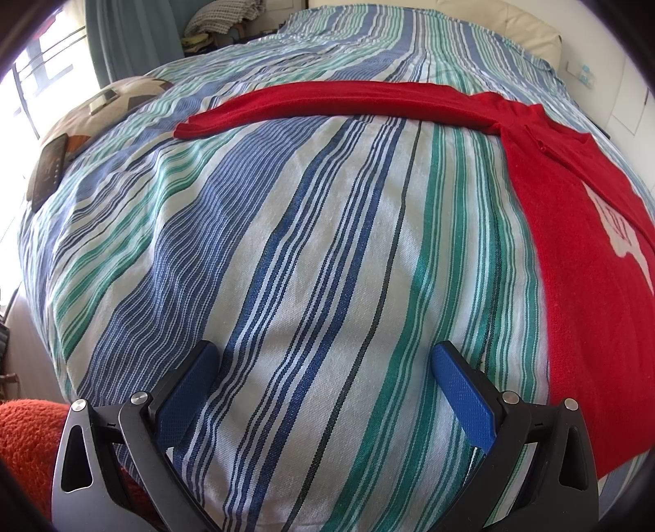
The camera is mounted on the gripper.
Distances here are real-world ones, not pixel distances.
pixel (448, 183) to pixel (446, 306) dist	0.087 m.
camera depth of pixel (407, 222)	0.123 m.
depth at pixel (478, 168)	0.153 m.
